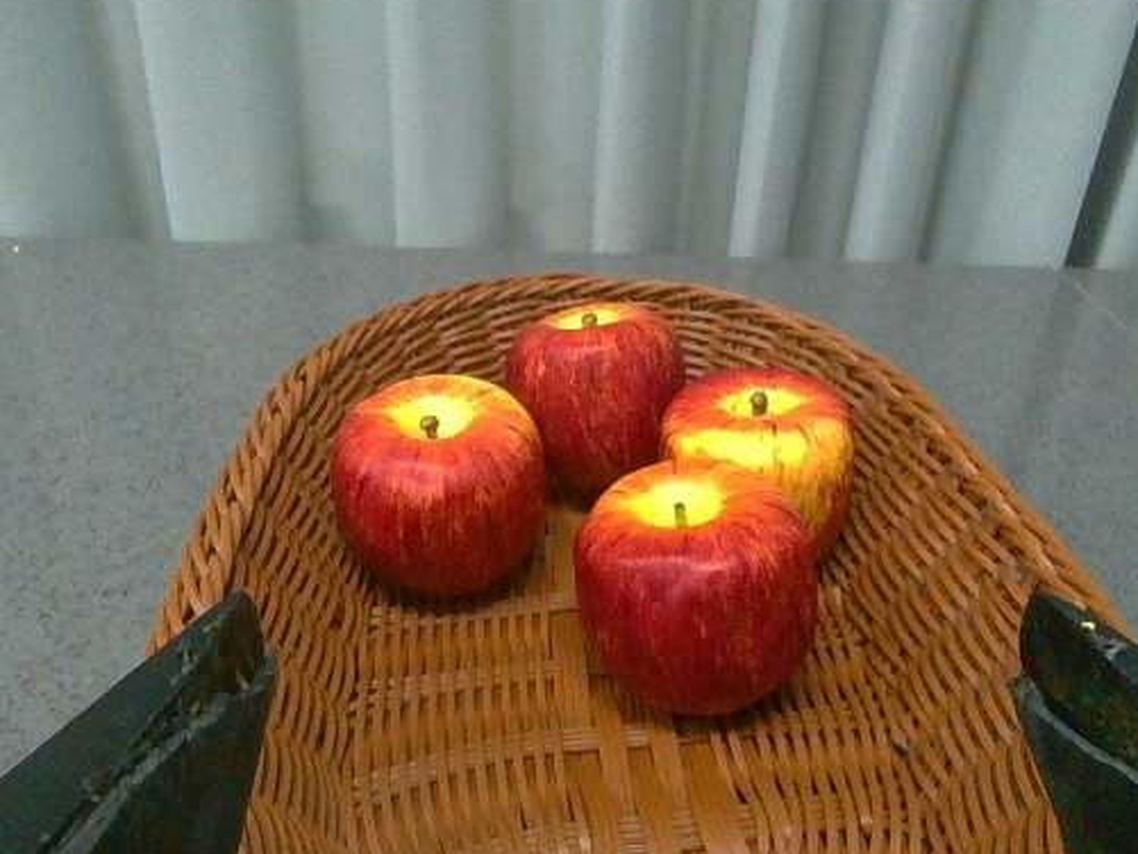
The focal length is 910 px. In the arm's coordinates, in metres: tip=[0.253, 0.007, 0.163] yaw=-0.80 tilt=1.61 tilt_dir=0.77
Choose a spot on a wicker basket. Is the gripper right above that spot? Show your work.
Wicker basket: at (462, 786)
Going straight down, the gripper lands: below the picture
Error right in the picture: about -0.028 m
Error up in the picture: about 0.093 m
Picture right, in the arm's axes = (cos(yaw), sin(yaw)) = (cos(-0.80), sin(-0.80)) = (0.697, -0.717)
Picture up, in the arm's axes = (-sin(yaw), cos(yaw)) = (0.717, 0.697)
Move = error right * picture right + error up * picture up = -0.028 * (0.697, -0.717) + 0.093 * (0.717, 0.697) = (0.047, 0.085) m
Goal = tip + move = (0.253, 0.007) + (0.047, 0.085) = (0.300, 0.092) m
Length of the move = sqrt(0.047^2 + 0.085^2) = 0.097 m
Lined up (within 0.02 m)? 0.097 >= 0.02, so no
